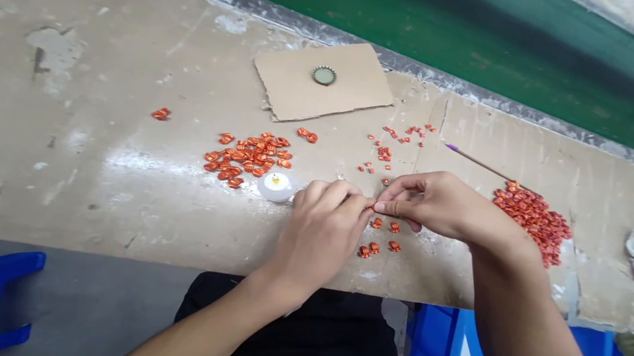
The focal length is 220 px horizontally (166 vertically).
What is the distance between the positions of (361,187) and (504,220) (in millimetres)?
154

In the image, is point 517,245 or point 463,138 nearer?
point 517,245

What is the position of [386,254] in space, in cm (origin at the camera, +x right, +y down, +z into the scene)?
(8.8, 12.9, 26.8)

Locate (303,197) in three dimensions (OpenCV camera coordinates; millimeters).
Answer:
(-13, 28, 243)

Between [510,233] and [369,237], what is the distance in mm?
145

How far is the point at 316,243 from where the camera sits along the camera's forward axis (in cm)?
19.7

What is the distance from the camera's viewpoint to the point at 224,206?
0.837 feet

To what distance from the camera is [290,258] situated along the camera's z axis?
0.202 metres

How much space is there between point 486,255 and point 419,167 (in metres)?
0.165

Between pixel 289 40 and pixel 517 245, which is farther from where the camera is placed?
pixel 289 40

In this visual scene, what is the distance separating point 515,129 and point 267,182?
0.416 meters

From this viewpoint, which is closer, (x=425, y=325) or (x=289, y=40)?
(x=289, y=40)

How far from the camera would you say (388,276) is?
263mm

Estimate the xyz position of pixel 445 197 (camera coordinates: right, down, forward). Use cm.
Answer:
(12.6, 2.5, 20.7)

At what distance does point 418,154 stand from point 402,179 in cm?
8.1

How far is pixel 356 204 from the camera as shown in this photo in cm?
22.4

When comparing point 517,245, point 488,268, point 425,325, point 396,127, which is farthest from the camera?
point 425,325

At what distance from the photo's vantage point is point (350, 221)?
0.205m

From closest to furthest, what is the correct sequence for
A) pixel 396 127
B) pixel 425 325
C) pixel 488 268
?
pixel 488 268 < pixel 396 127 < pixel 425 325

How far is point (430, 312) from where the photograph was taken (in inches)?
17.47

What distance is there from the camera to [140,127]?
10.30 inches

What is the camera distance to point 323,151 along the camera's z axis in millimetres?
287

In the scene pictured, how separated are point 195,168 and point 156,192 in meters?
0.050
